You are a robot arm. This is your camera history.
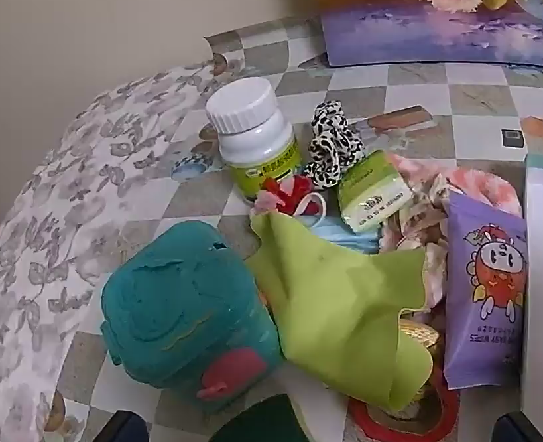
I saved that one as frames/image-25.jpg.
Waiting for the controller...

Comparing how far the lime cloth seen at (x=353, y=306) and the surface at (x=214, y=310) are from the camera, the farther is the lime cloth seen at (x=353, y=306).
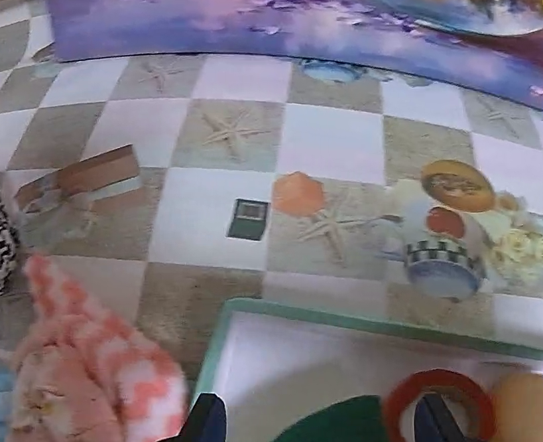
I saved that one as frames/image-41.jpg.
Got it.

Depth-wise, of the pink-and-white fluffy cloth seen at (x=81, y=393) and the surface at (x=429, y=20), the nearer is the pink-and-white fluffy cloth seen at (x=81, y=393).
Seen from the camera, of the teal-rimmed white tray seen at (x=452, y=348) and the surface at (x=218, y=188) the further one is the surface at (x=218, y=188).
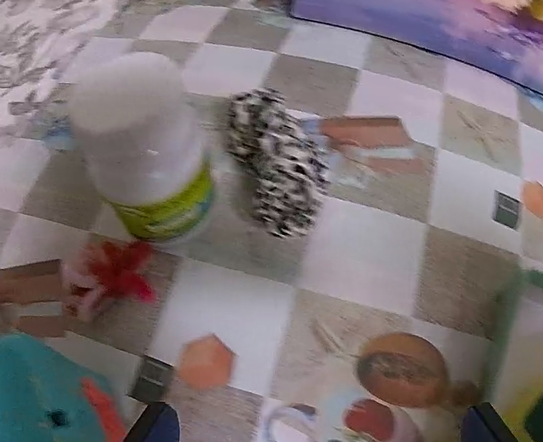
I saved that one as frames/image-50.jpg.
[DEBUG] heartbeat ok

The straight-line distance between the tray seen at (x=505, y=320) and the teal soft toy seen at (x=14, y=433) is 229 mm.
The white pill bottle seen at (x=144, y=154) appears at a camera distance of 160 mm.
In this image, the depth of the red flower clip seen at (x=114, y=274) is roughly 205 mm.
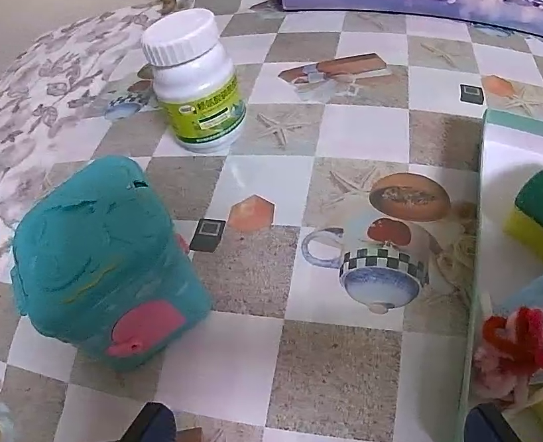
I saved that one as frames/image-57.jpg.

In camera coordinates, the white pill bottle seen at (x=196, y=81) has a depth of 257 mm.
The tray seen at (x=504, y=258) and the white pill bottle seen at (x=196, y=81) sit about 224 mm from each other.
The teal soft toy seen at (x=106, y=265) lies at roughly 160 mm from the camera.
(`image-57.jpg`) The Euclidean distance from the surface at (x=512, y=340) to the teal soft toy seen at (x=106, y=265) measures 179 mm.
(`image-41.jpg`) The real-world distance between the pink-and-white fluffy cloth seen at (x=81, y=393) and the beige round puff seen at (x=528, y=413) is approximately 212 mm.
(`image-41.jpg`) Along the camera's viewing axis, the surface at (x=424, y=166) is 251 mm out.
